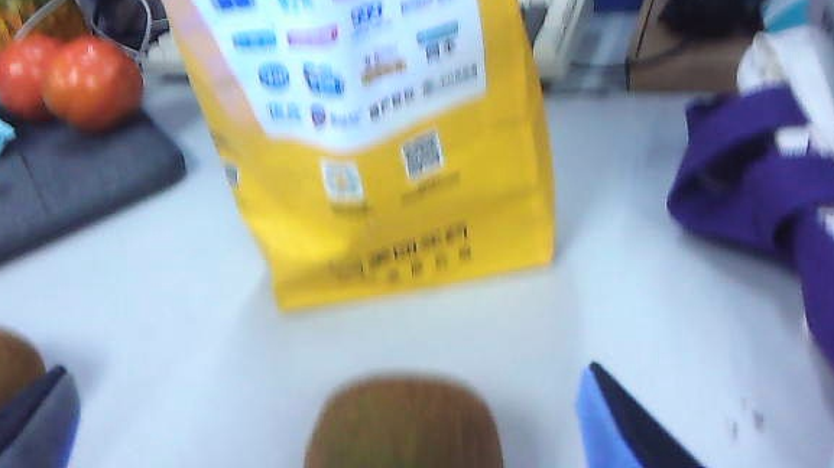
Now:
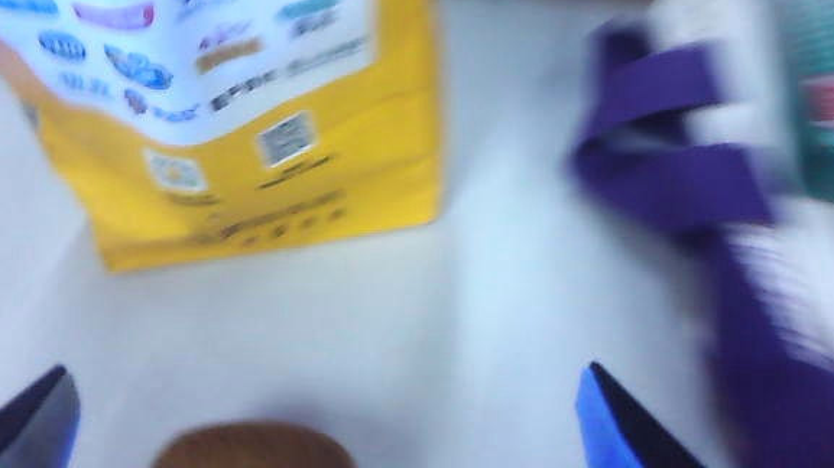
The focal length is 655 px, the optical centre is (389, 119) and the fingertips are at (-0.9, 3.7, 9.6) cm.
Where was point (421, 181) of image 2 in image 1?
[535, 219]
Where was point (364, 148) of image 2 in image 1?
[484, 174]
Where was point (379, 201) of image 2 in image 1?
[500, 238]
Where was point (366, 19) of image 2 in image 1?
[477, 48]
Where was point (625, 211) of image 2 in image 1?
[726, 236]
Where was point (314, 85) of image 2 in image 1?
[441, 104]
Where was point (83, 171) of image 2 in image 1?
[266, 217]
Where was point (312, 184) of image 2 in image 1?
[444, 208]
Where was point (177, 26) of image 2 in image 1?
[350, 42]
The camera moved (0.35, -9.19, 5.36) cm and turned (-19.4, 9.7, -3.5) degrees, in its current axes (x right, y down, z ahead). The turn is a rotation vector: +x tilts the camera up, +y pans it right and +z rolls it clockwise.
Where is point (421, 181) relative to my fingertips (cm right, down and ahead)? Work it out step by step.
In image 1: (535, 219)
Lens distortion: small
With the camera's turn undone = (535, 219) rotated by (19.4, -9.7, 3.5) degrees = (422, 0)
Shift in y = 0 − 181 = -181 px
Pixels from centre = 0 − 119 = -119 px
Depth = (focal length × move down − pixels from centre × move ahead) / shift = (655 × (-9.19) − (-119) × 5.36) / (-181) = (-6019.45 − (-637.84)) / (-181) = -5381.61 / (-181) = 29.7 cm
Right of the camera = (x − centre x) × depth / focal length = (421 − 389) × 29.7 / 655 = 1.5 cm
Down from the camera = (y − centre y) × depth / focal length = (181 − 119) × 29.7 / 655 = 2.8 cm
Offset = (right, down, depth) − fingertips = (1.5, 2.8, 29.7) − (-0.9, 3.7, 9.6) = (2.4, -0.9, 20.1) cm
Would the fingertips close on that exact spot? no
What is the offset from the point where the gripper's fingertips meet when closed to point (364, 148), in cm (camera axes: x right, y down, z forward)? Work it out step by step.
In image 1: (484, 174)
Lens distortion: small
With the camera's turn undone = (484, 174) rotated by (19.4, -9.7, 3.5) degrees = (376, -49)
Shift in y = -49 − 148 = -197 px
Pixels from centre = -49 − 119 = -168 px
Depth = (focal length × move down − pixels from centre × move ahead) / shift = (655 × (-9.19) − (-168) × 5.36) / (-197) = (-6019.45 − (-900.48)) / (-197) = -5118.97 / (-197) = 26.0 cm
Right of the camera = (x − centre x) × depth / focal length = (364 − 389) × 26.0 / 655 = -1.0 cm
Down from the camera = (y − centre y) × depth / focal length = (148 − 119) × 26.0 / 655 = 1.2 cm
Offset = (right, down, depth) − fingertips = (-1.0, 1.2, 26.0) − (-0.9, 3.7, 9.6) = (-0.1, -2.5, 16.4) cm
Would the fingertips close on that exact spot? no
